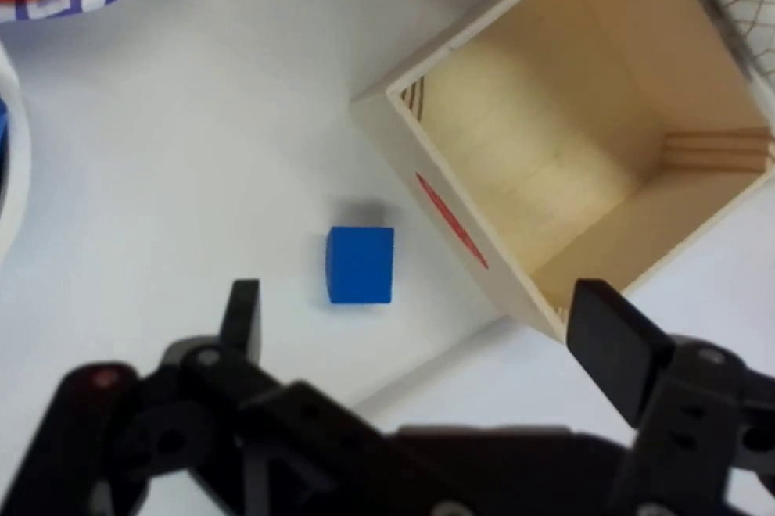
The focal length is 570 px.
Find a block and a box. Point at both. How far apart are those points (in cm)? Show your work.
Block: at (360, 265), depth ≈ 26.8 cm
Box: at (571, 133), depth ≈ 29.1 cm
Offset in the image plane ≈ 12.7 cm
Depth offset = 29.1 − 26.8 = 2.3 cm
Straight-line distance = √(offset in the image plane² + depth offset²) = √(12.7² + 2.3²) = 12.9 cm
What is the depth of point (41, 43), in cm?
25.2
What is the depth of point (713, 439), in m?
0.09
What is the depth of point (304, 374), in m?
0.29
